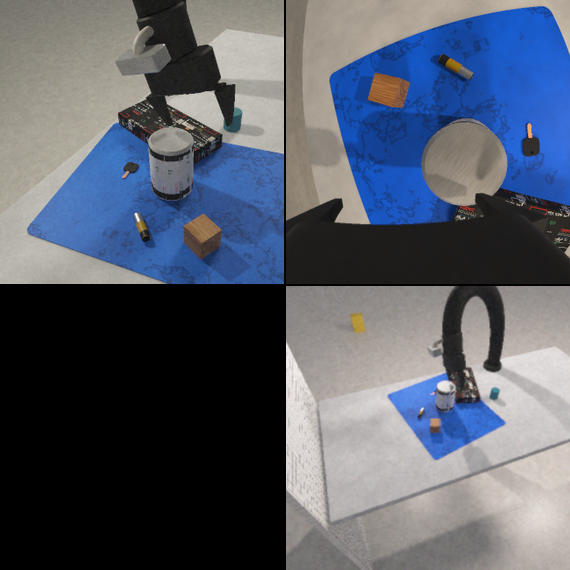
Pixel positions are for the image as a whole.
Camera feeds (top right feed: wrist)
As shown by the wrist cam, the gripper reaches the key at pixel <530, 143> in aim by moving up.
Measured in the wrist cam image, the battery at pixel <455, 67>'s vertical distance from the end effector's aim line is 5.1 inches up.
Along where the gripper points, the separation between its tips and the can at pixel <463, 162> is 0.5 inches.
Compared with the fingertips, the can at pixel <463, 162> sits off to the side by 1.7 inches to the right.
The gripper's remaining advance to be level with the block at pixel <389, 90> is 4.4 inches.
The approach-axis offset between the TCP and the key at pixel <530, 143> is 3.2 inches.
